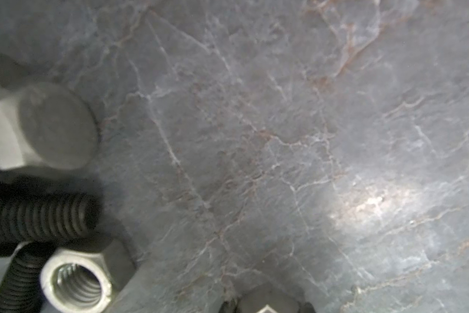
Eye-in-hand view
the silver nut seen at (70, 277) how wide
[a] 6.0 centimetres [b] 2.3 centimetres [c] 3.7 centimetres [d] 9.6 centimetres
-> [b]
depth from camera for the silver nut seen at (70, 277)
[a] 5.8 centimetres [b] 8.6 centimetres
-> [b]
